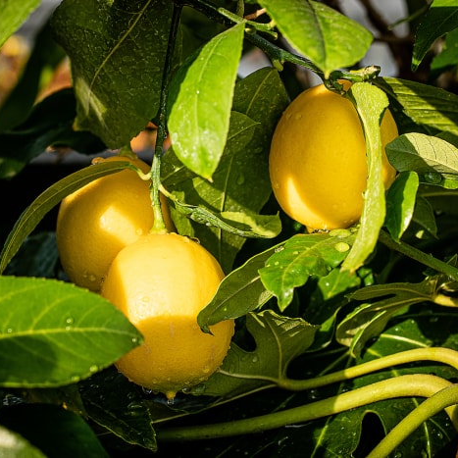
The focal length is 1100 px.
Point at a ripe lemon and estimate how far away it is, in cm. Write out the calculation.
Location: (169, 312)
Opposite edges: (155, 233), (180, 388)
Size in pixels = √((180 - 155)² + (388 - 233)²) = 157 px
Actual size ≈ 7.6 cm
Distance = focal length × actual size / size in pixels = 1100 × 7.6 / 157 = 53.2 cm
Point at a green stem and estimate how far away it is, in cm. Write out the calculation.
Location: (313, 409)
Opposite edges: (157, 438), (445, 380)
Size in pixels = √((445 - 157)² + (438 - 380)²) = 294 px
Actual size ≈ 16.3 cm
Distance = focal length × actual size / size in pixels = 1100 × 16.3 / 294 = 61.0 cm
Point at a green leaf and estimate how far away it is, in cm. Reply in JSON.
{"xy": [27, 330], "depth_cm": 45.5}
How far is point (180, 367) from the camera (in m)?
0.54
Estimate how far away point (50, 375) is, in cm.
44.5
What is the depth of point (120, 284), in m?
0.53
